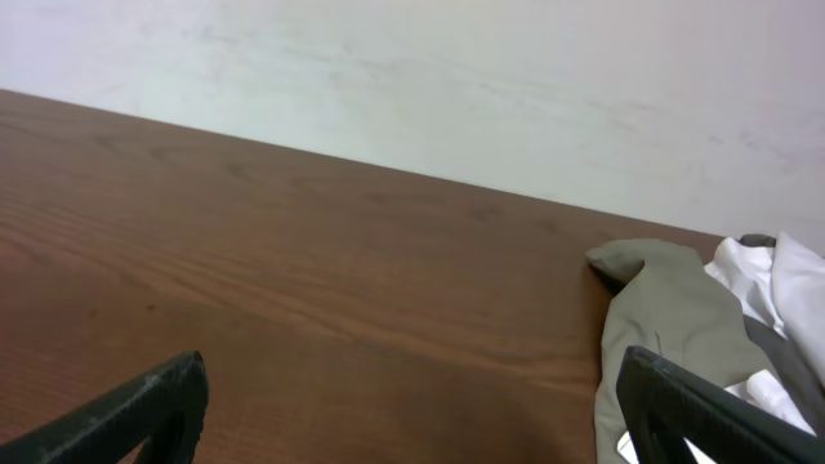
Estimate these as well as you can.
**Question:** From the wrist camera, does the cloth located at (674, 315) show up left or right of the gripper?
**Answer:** right

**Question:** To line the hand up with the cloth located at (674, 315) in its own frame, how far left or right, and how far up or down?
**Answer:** right: 193 mm / down: 111 mm

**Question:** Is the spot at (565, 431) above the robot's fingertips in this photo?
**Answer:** no

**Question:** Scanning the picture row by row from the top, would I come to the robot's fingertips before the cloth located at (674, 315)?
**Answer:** no

